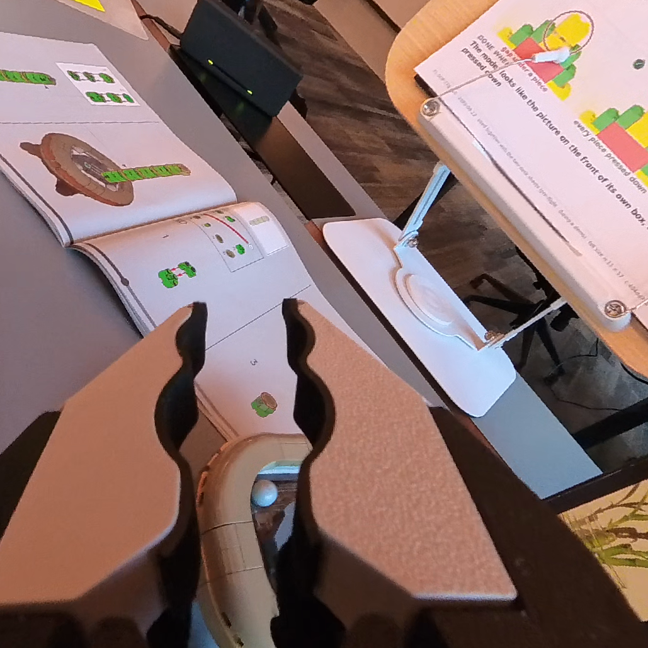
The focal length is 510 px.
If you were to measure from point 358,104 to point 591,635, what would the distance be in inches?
163.71

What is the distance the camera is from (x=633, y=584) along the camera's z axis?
0.976 feet

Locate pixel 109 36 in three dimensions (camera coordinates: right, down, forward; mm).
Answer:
(-206, -266, 464)

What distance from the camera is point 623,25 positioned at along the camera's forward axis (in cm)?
38.6

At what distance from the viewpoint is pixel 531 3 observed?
0.403 metres

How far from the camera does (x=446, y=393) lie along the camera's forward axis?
0.446 metres

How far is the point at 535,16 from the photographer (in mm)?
401

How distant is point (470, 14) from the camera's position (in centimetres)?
41.5

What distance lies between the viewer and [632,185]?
1.236ft

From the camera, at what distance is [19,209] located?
0.267 meters

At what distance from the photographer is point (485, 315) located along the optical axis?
276.0 cm

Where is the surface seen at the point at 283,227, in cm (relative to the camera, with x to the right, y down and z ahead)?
(-3.9, -7.6, 41.2)

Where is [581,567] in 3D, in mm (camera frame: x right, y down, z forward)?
(33, 33, 71)
